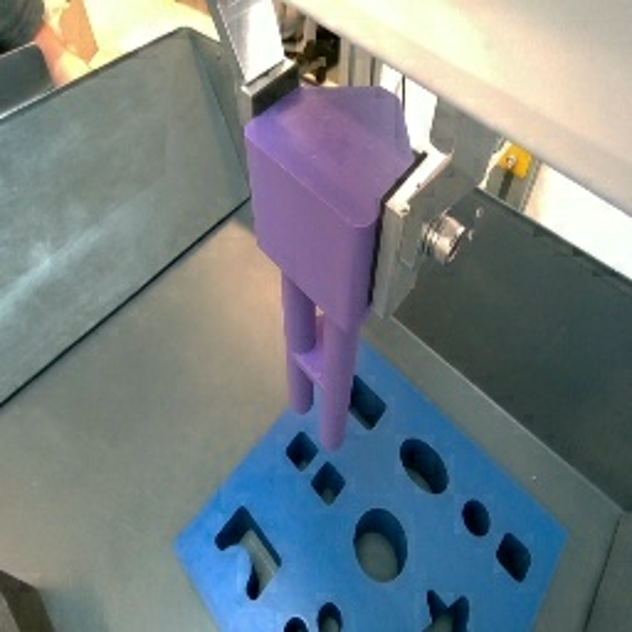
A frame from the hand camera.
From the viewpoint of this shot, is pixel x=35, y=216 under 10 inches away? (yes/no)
No
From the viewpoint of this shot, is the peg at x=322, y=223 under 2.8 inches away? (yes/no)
No
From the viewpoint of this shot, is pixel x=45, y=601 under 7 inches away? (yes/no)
No
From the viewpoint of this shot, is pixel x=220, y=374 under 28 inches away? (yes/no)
Yes
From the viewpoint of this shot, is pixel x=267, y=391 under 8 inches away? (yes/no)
No
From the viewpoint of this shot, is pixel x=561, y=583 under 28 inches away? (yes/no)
Yes
